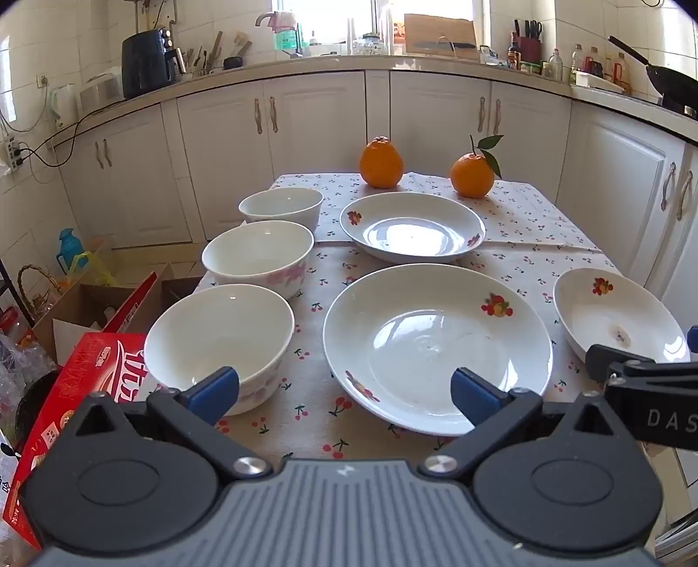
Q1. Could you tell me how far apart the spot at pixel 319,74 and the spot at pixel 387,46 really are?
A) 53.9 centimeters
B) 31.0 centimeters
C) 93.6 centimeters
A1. A

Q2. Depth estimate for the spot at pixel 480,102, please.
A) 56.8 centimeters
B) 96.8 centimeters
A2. B

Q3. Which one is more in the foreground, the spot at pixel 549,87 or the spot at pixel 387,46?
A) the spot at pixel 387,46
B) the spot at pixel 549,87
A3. B

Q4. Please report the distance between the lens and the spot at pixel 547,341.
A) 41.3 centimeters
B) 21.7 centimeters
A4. B

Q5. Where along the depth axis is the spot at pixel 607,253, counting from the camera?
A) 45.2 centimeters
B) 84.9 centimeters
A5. B

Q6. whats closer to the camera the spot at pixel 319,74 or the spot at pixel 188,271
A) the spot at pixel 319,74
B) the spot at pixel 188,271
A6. A

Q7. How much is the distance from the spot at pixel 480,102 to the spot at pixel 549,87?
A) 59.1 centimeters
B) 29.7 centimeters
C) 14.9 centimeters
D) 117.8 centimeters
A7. B

